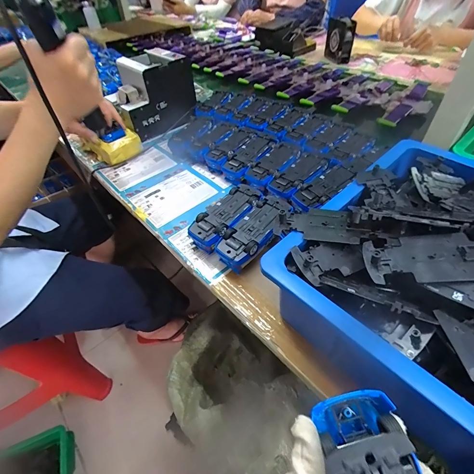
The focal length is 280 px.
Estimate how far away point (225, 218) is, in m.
0.411
